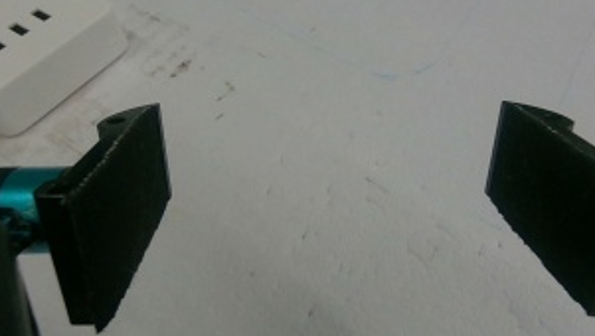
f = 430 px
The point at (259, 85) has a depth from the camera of 238 millimetres.
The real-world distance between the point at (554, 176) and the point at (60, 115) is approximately 226 millimetres.
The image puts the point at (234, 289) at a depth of 176 millimetres.
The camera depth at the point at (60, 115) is 224 millimetres.
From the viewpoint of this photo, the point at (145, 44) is 255 millimetres away.
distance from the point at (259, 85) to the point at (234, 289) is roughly 113 millimetres
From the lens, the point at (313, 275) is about 180 millimetres away.
